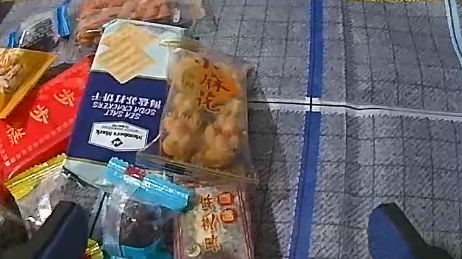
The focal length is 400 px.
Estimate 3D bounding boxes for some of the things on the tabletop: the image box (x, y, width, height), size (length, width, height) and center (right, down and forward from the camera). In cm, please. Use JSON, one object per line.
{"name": "clear plastic snack bag", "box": [137, 38, 119, 146], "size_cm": [8.1, 5.2, 3.8], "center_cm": [-1.5, -0.7, 20.6]}

